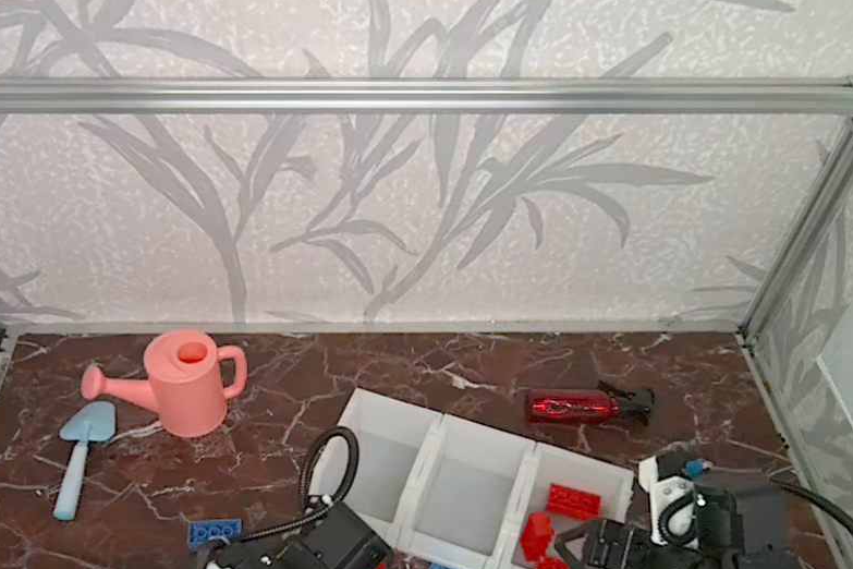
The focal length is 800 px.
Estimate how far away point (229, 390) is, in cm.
113.0
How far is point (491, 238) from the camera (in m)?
1.163
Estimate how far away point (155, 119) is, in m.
1.006
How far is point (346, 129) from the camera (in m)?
1.023
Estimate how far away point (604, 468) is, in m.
0.983
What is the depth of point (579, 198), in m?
1.103
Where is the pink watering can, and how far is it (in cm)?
(191, 380), 102.6 cm
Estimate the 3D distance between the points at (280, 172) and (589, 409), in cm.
52.3
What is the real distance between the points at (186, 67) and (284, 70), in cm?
11.7
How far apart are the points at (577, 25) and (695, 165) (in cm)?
26.9
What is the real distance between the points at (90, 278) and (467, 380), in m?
0.581
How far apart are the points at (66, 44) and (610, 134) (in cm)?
67.7
